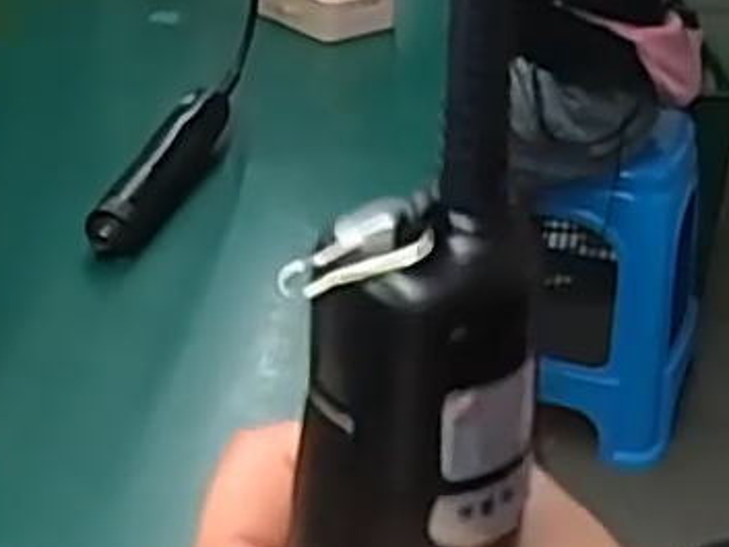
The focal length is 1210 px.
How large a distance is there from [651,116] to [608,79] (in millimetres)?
85

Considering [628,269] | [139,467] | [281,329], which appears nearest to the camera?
[139,467]

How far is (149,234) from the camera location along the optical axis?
79.6 cm

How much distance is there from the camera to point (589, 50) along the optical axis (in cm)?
151.0

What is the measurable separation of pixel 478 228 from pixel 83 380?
1.715 feet

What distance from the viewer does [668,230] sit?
170.8 centimetres

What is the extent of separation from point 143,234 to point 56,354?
0.121m

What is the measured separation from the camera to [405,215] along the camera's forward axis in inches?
7.46

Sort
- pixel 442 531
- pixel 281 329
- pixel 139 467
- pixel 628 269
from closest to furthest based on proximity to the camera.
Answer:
pixel 442 531 → pixel 139 467 → pixel 281 329 → pixel 628 269

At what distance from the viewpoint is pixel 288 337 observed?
2.345 feet

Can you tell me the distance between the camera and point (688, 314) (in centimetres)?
183.9

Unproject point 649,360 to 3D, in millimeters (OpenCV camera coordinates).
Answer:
(423, 128, 1788)

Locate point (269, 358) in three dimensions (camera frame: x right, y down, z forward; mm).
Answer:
(-55, 49, 706)

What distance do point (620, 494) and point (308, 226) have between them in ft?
3.562

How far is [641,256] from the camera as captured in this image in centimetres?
171.6

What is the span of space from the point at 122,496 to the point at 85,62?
1.030 metres

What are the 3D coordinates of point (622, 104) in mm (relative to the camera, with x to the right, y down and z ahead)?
(327, -215, 1514)

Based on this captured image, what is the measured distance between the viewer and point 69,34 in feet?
5.002

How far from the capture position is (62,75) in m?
1.540

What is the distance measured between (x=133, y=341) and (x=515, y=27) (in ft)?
2.900

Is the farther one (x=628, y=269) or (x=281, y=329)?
(x=628, y=269)
